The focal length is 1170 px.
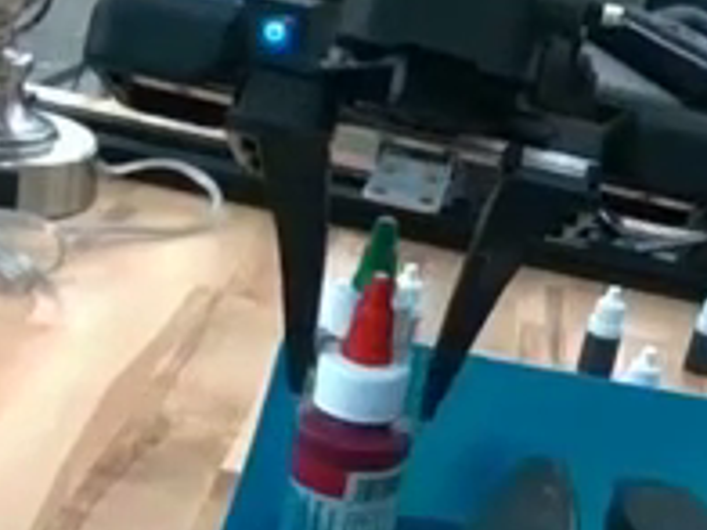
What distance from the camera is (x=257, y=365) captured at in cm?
56.8

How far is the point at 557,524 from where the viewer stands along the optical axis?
89 millimetres

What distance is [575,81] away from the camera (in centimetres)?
32.6

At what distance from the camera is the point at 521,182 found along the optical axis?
1.068 feet

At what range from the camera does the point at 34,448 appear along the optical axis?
0.47 metres

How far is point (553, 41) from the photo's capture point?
0.31 meters

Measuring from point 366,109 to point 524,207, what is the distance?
5.2cm

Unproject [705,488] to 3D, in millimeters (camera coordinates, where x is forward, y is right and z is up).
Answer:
(434, 136, -86)

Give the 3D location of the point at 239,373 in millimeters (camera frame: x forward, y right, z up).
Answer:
(559, -51, -51)

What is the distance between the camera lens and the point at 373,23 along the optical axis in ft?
1.02

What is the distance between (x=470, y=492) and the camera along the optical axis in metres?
0.44

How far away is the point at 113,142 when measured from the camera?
819 millimetres

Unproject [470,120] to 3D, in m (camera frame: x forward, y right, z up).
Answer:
(0.324, 0.033, 0.040)
